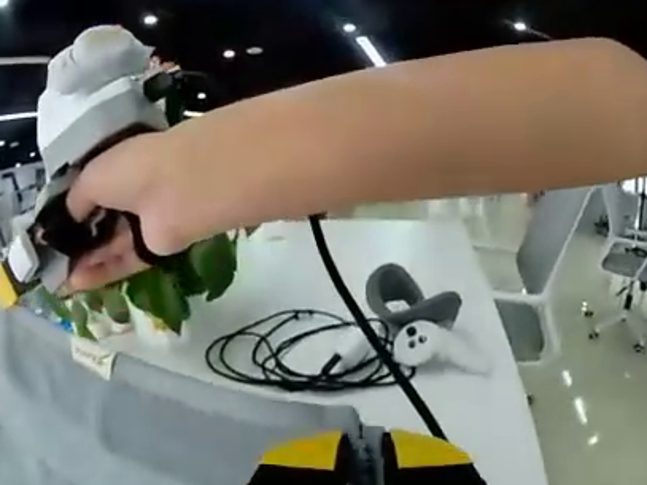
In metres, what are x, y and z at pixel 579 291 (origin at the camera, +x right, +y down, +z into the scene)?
(2.357, 0.408, 2.453)

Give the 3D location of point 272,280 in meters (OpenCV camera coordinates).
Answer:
(-0.129, 0.093, 0.839)

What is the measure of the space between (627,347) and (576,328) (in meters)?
0.446

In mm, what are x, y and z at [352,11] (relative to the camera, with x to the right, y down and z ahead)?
(198, -2667, 3226)

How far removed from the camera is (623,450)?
0.832m

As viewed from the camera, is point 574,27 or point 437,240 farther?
point 574,27

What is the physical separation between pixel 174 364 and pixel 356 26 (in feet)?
13.609

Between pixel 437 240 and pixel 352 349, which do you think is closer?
pixel 352 349

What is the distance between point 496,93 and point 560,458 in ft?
5.199

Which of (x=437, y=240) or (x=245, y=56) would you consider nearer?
(x=437, y=240)

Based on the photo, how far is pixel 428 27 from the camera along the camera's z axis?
3435 millimetres

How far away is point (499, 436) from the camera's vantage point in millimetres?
274

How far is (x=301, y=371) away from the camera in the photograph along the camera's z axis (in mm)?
446

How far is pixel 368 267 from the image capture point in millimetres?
885

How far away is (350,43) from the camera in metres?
3.836

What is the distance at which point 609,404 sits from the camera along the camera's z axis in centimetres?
112.9

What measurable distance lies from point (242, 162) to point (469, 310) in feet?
1.867

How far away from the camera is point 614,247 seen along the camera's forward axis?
5.094ft

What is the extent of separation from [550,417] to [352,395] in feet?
4.838

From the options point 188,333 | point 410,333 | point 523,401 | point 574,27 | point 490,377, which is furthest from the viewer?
point 574,27

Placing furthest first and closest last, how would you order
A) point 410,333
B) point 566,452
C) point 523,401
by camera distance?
1. point 566,452
2. point 410,333
3. point 523,401

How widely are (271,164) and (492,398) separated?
1.238ft

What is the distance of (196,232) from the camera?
13.9cm
